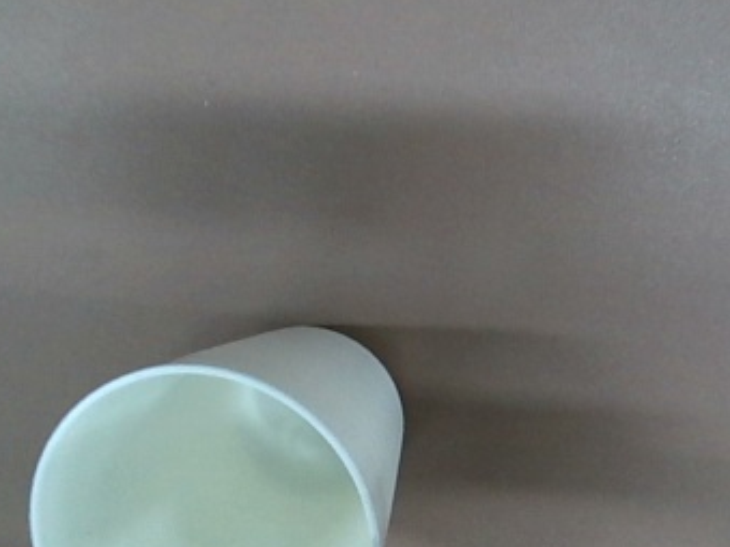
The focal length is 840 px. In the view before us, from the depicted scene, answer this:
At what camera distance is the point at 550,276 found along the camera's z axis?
0.771 ft

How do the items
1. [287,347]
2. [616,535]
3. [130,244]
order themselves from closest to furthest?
[287,347], [616,535], [130,244]

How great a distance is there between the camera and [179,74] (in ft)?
0.826

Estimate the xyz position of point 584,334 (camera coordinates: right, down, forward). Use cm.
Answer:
(6.3, 1.8, 23.5)

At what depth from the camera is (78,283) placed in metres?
0.270

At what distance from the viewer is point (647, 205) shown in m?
0.225

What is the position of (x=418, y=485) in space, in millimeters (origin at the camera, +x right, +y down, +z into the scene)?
(17, 65, 254)

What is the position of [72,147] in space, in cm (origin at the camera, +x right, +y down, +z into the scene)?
(-8.5, -3.7, 26.3)

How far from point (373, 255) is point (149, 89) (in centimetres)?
8.0

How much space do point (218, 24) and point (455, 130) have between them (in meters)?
0.074

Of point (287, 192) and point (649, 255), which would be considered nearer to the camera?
point (649, 255)

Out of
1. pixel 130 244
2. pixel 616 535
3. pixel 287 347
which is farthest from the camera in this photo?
pixel 130 244

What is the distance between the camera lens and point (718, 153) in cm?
21.9

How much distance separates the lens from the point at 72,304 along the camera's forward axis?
271mm

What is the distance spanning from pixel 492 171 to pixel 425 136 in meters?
0.021

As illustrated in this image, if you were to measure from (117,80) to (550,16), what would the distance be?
12.6cm

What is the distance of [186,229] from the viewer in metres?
0.259

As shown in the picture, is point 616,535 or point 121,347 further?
point 121,347

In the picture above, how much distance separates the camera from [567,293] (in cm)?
23.4

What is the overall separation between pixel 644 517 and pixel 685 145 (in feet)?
0.363

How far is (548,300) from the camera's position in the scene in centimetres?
23.6

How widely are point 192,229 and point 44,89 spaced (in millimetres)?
59
